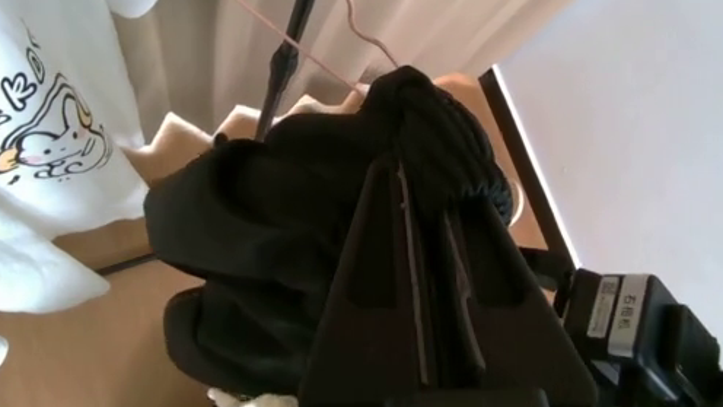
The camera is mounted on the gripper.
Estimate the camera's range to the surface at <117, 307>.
roughly 4.1 feet
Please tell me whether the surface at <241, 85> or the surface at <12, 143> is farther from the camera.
the surface at <241, 85>
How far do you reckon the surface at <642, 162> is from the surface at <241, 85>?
roughly 3.6 feet
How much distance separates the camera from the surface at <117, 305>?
roughly 4.1 feet
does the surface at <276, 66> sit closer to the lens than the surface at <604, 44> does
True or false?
true
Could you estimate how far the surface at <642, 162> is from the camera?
roughly 4.1 feet
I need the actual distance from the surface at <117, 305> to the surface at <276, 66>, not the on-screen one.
roughly 3.0 feet
